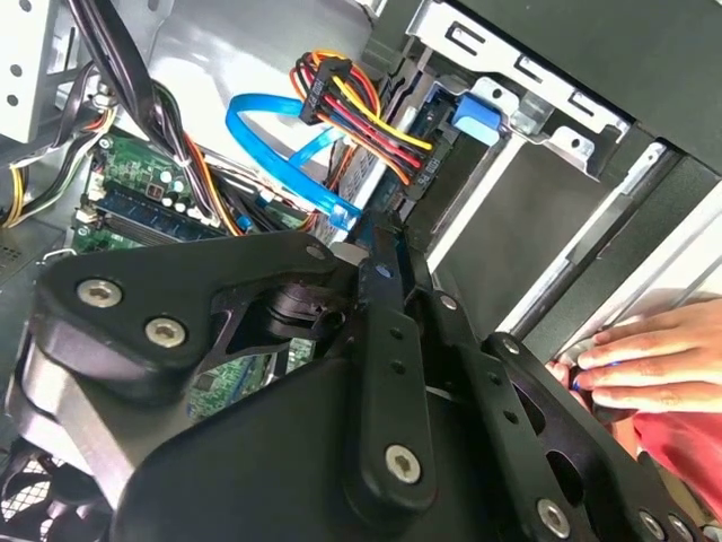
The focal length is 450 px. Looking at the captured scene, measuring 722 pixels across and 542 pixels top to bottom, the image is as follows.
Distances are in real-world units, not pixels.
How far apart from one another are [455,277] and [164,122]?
0.196m

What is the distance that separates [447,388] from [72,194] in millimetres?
328

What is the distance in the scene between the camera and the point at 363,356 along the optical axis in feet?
0.265

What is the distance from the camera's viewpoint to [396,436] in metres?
0.066

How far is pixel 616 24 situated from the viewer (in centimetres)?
13.1

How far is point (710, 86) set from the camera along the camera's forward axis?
140 millimetres

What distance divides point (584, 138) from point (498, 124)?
32 millimetres

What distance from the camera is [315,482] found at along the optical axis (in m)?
0.062

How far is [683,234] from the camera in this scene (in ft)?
1.198

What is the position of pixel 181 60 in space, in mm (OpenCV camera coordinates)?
(-115, -135, 287)

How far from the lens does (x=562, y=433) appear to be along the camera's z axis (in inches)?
3.87

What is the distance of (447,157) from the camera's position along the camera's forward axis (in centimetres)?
16.8

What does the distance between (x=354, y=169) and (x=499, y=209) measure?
104 mm

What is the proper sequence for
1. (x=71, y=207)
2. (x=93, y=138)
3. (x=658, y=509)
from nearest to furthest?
(x=658, y=509) < (x=93, y=138) < (x=71, y=207)

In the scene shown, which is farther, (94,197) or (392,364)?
(94,197)

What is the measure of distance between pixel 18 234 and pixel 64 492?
0.610 feet

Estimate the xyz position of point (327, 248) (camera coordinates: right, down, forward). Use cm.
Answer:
(-0.8, -0.5, 11.9)

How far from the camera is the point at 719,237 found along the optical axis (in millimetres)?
368

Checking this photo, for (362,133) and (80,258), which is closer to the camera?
(80,258)

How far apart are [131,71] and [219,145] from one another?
5.41 inches

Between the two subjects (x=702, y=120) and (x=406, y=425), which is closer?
(x=406, y=425)

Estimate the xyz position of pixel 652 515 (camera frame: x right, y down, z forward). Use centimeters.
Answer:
(5.2, 4.4, 7.8)

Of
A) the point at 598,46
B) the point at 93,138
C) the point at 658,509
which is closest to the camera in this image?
the point at 658,509
